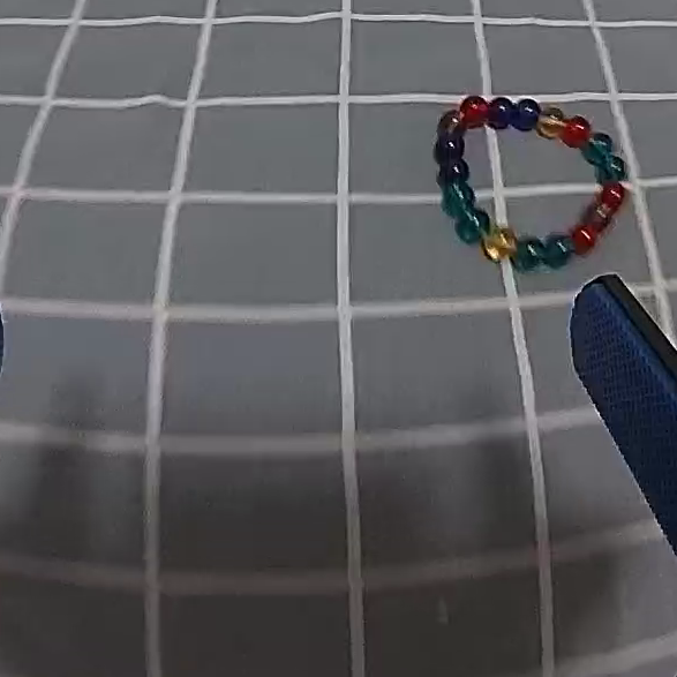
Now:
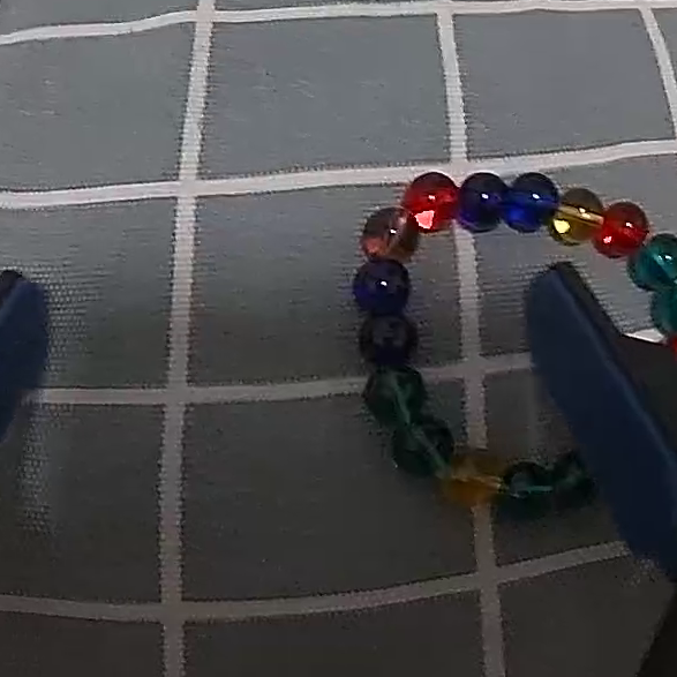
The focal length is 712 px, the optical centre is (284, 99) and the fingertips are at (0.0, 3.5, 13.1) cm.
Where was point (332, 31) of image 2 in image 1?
[414, 31]
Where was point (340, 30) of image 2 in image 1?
[418, 30]
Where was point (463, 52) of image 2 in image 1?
[488, 46]
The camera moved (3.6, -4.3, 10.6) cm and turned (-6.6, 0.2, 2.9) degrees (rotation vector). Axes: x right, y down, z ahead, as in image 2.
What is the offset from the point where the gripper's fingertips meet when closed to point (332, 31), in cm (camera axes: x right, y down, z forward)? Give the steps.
Same point in image 1: (414, 31)
Lens distortion: small
Without the rotation = (414, 31) rotated by (6.6, -0.2, -2.9) degrees = (408, -60)
Shift in y = -60 − 31 = -91 px
Pixels from centre = -60 − 99 = -159 px
Depth = (focal length × move down − pixels from centre × move ahead) / shift = (712 × (-4.3) − (-159) × 10.6) / (-91) = (-3061.6 − (-1685.4)) / (-91) = -1376.2 / (-91) = 15.1 cm
Right of the camera = (x − centre x) × depth / focal length = (332 − 284) × 15.1 / 712 = 1.0 cm
Down from the camera = (y − centre y) × depth / focal length = (31 − 99) × 15.1 / 712 = -1.4 cm
Offset = (right, down, depth) − fingertips = (1.0, -1.4, 15.1) − (0.0, 3.5, 13.1) = (1.0, -4.9, 2.0) cm
If I closed now, would that point be between the fingertips? no
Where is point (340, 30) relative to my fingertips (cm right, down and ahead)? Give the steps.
Same point in image 1: (418, 30)
Lens distortion: small
Without the rotation = (418, 30) rotated by (6.6, -0.2, -2.9) degrees = (412, -61)
Shift in y = -61 − 30 = -91 px
Pixels from centre = -61 − 99 = -160 px
Depth = (focal length × move down − pixels from centre × move ahead) / shift = (712 × (-4.3) − (-160) × 10.6) / (-91) = (-3061.6 − (-1696)) / (-91) = -1365.6 / (-91) = 15.0 cm
Right of the camera = (x − centre x) × depth / focal length = (340 − 284) × 15.0 / 712 = 1.2 cm
Down from the camera = (y − centre y) × depth / focal length = (30 − 99) × 15.0 / 712 = -1.5 cm
Offset = (right, down, depth) − fingertips = (1.2, -1.5, 15.0) − (0.0, 3.5, 13.1) = (1.2, -5.0, 1.9) cm
If I closed now, would that point be between the fingertips? no
